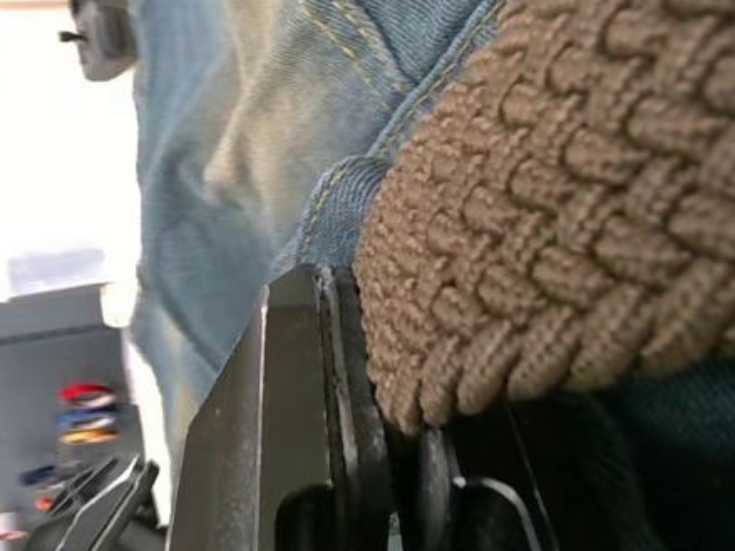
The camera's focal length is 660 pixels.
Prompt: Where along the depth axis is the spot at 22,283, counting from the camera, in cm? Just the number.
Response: 63.8

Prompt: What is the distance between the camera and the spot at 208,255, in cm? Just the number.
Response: 21.4

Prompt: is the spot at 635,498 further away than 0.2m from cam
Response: No

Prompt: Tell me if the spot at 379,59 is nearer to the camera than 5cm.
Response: No

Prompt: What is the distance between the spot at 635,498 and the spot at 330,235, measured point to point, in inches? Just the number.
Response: 2.5

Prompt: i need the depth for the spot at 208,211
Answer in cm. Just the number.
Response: 20.9

